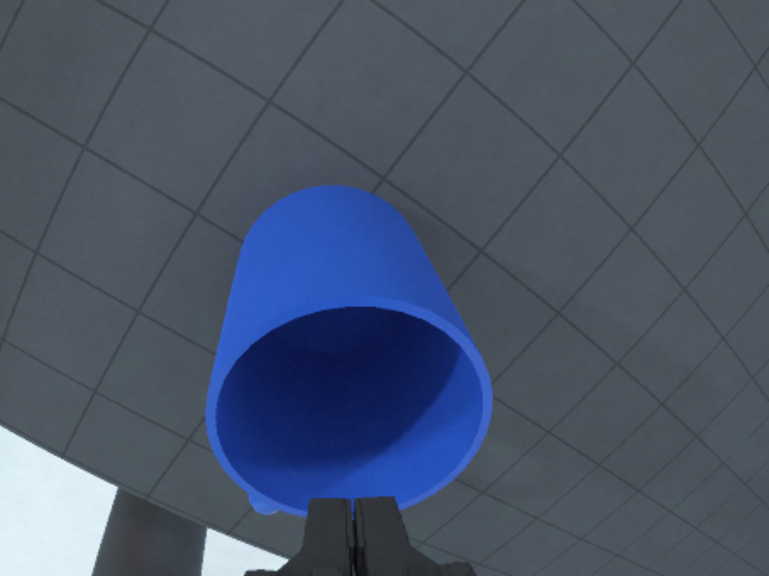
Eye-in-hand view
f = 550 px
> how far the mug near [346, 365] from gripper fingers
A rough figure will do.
~0.12 metres
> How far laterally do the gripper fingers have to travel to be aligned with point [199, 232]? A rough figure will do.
left by 0.06 metres
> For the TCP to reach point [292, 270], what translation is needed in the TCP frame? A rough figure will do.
left by 0.02 metres, up by 0.05 metres, forward by 0.05 metres
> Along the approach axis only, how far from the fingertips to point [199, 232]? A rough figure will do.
~0.13 metres
